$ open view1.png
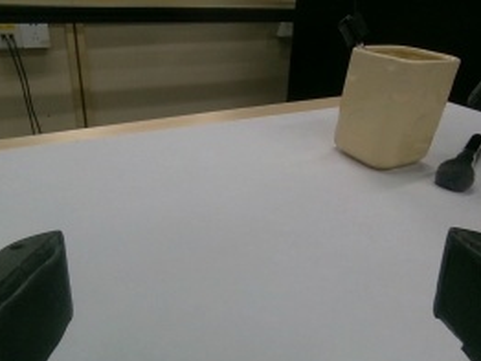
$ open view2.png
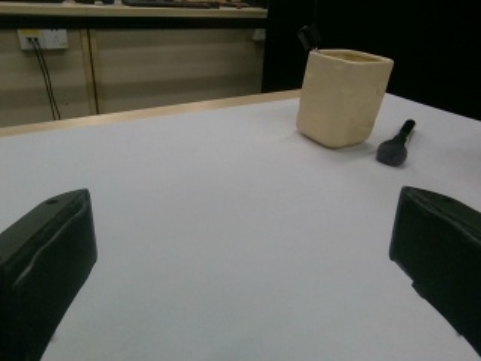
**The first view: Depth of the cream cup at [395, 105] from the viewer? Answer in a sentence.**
The range from the camera to the cream cup at [395, 105] is 371 mm.

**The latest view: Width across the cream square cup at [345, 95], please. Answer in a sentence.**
For the cream square cup at [345, 95], the width is 100 mm.

